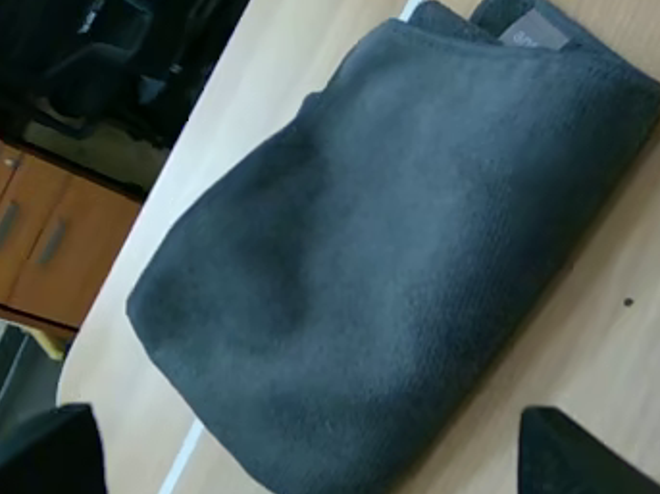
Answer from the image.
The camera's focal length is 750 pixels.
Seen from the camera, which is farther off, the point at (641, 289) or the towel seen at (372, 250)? the towel seen at (372, 250)
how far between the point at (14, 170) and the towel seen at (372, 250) 176.8 cm
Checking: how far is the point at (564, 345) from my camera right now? 25.6 cm
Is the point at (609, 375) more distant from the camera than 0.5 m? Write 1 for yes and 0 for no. 0
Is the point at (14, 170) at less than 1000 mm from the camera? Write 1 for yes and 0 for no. 0
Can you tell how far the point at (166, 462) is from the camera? 43.3 cm
